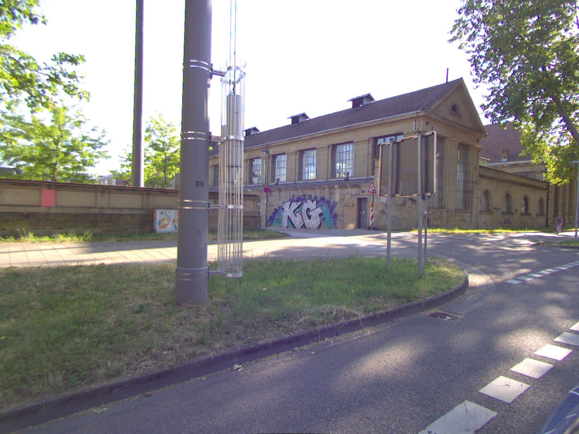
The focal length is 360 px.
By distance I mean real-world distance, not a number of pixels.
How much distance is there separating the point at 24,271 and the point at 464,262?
1030cm

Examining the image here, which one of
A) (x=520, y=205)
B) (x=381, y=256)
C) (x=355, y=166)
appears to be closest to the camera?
(x=381, y=256)

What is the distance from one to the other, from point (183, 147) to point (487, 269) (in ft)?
26.2

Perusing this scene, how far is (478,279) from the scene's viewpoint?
26.4 feet

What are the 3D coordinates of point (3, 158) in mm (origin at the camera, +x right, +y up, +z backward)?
(-12695, 2504, -16025)

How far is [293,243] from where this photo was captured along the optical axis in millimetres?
11752

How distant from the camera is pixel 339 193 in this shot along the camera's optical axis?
25.0 meters

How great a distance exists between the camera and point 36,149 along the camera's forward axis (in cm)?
1553

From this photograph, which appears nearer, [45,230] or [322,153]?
[45,230]

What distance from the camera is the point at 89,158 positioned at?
17077 mm

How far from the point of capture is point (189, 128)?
4.89m

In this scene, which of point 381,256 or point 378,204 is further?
point 378,204

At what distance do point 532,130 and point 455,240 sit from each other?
81.1 feet

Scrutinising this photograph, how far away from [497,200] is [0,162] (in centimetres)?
3632

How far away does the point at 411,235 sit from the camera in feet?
54.5

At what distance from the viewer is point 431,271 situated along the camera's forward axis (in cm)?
780

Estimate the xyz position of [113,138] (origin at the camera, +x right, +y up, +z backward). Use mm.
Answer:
(-9099, 3901, -18653)

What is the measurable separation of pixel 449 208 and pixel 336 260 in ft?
72.1

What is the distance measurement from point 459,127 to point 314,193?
1232 centimetres

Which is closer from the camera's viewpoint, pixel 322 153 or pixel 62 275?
pixel 62 275

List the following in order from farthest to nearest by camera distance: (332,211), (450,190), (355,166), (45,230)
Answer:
1. (355,166)
2. (450,190)
3. (332,211)
4. (45,230)

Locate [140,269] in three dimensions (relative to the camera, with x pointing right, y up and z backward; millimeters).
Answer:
(-2841, -971, -6909)

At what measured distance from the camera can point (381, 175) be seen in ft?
27.5
